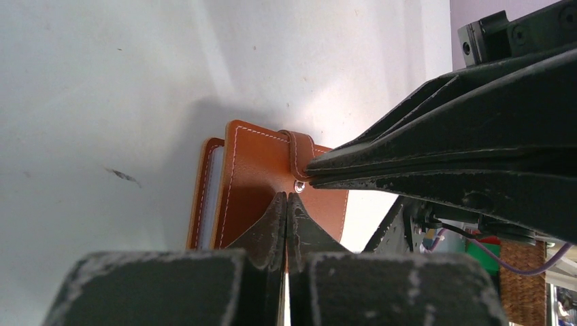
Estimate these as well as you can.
Query: Relative to the hand, does the wallet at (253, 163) fall on the left or right? Tell me briefly.
Result: Going by the photo, left.
Query: Give the depth of the wallet relative to the camera. Answer in a sentence.
Result: It's about 13.6 centimetres away.
